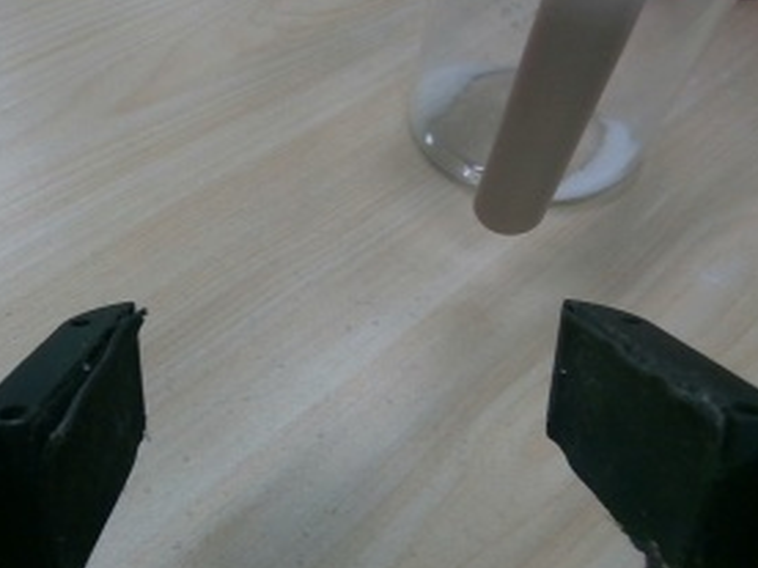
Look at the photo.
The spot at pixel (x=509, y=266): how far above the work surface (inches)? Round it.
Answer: 0 inches.
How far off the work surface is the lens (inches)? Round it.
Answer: 5 inches.
